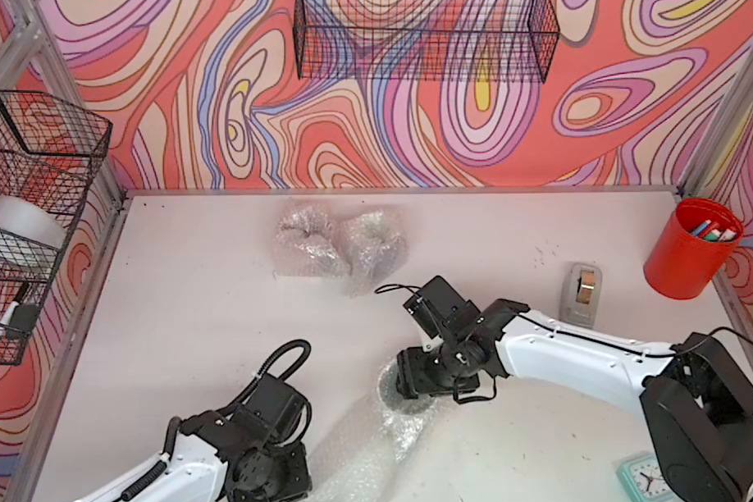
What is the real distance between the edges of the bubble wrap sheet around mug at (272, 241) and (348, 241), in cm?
12.9
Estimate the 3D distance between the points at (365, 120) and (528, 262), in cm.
40.8
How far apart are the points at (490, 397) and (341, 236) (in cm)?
42.1
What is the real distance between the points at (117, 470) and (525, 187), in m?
0.967
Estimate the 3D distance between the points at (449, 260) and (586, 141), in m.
0.371
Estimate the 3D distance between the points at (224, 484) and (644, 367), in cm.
41.1
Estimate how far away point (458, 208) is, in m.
1.250
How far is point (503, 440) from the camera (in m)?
0.895
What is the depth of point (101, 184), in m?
1.206
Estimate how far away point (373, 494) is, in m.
0.847
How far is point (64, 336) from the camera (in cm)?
106.6
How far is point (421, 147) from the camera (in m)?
1.193
